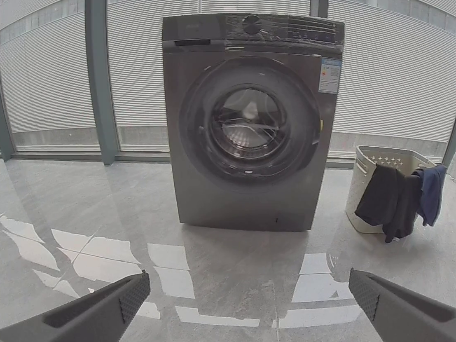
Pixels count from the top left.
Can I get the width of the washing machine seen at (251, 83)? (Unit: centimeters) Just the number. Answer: 57.9
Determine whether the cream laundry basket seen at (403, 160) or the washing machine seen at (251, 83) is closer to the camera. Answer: washing machine
